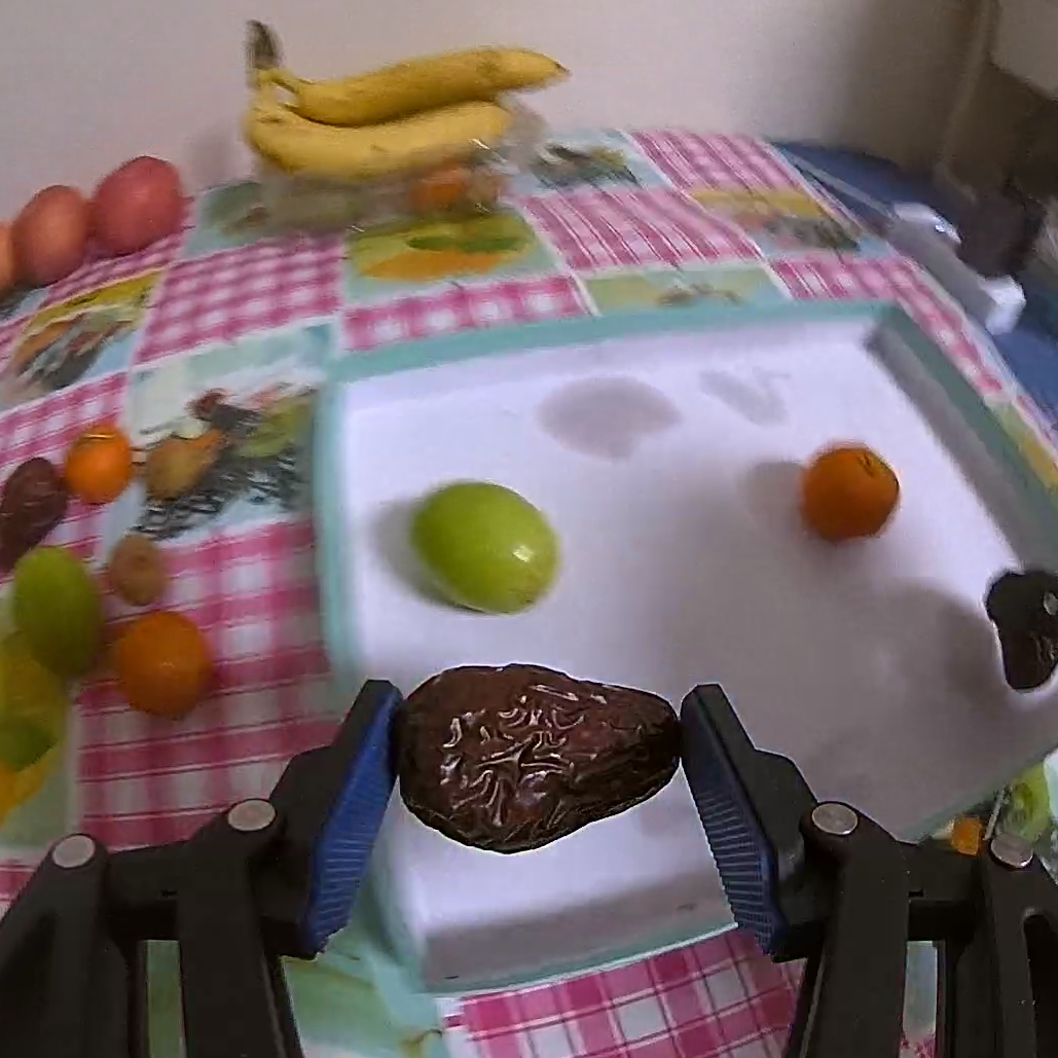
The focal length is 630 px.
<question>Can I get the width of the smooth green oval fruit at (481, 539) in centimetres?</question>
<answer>Roughly 3.9 centimeters</answer>
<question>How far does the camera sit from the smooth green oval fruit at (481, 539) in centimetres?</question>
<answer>Roughly 18.9 centimeters</answer>
